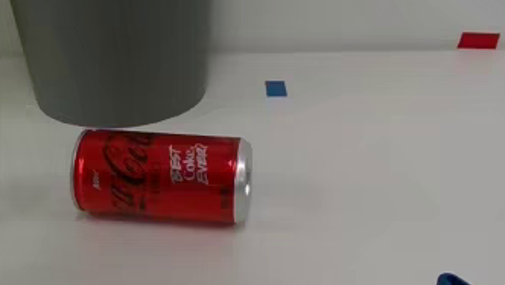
<question>2 centimetres wide hole, the red can at (105, 172) pass or not</question>
<answer>Nope</answer>
<question>Guess the length of the red can at (105, 172). No need to be exact. Say it as you would aloud.</question>
<answer>Eleven centimetres</answer>
